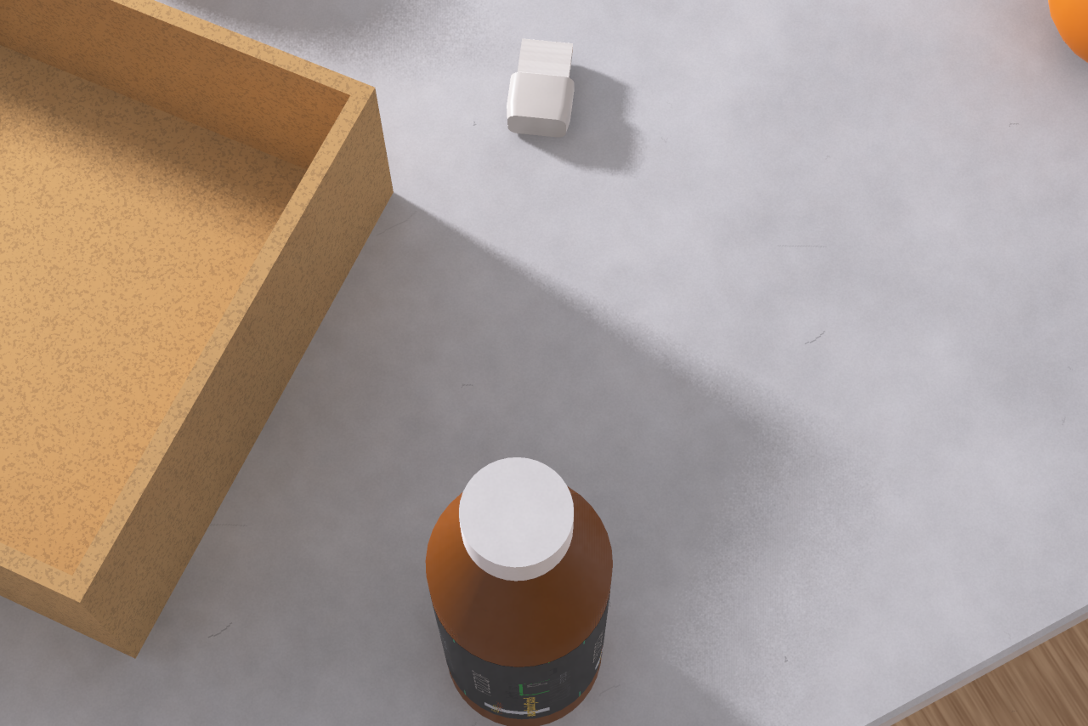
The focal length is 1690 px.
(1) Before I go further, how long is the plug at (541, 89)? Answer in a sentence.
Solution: The overall length of the plug at (541, 89) works out to 0.039m.
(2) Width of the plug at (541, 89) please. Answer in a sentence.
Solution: The plug at (541, 89) is approximately 0.024m in width.
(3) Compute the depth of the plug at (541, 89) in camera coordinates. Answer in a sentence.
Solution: Along the camera's viewing axis, the plug at (541, 89) is 0.652m out.
